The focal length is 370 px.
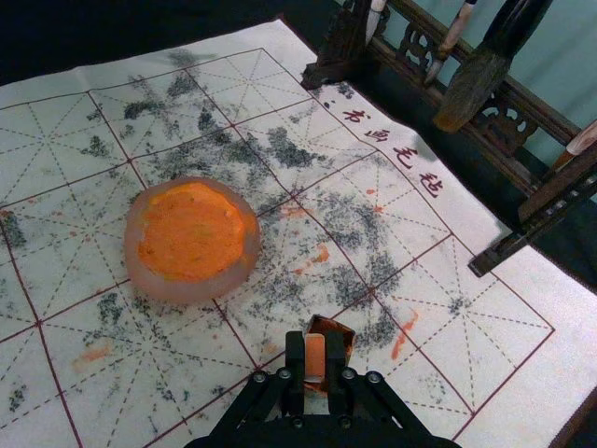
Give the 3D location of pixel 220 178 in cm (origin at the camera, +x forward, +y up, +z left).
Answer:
(30.9, 3.8, 6.3)

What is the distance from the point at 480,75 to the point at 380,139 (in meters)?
0.116

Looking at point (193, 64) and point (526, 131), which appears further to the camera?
point (193, 64)

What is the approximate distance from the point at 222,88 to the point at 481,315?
1.032 feet

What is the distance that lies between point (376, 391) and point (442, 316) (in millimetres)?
159

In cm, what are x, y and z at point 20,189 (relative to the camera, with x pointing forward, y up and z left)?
(27.5, 2.7, 20.8)

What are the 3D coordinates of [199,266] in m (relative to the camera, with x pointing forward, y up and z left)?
(0.244, -0.028, 0.065)

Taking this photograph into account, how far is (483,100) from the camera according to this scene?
266 mm

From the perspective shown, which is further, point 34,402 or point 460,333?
point 460,333

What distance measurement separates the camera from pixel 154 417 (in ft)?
0.671

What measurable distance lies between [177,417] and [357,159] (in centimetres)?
24.6

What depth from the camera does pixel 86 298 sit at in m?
0.239

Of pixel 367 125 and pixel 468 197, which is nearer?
pixel 468 197

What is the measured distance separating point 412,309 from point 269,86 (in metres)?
0.265

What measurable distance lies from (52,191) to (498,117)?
346 mm

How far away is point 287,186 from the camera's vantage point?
1.027ft

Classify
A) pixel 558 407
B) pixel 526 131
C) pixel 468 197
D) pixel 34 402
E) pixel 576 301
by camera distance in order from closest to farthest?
pixel 34 402, pixel 558 407, pixel 526 131, pixel 576 301, pixel 468 197

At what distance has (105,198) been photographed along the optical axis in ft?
0.925

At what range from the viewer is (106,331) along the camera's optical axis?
0.745 feet

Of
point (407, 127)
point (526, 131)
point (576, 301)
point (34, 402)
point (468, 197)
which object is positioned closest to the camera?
point (34, 402)

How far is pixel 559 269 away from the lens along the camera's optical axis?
0.300 meters

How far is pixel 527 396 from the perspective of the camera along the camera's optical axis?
0.789 feet

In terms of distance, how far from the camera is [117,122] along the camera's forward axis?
32.5 centimetres
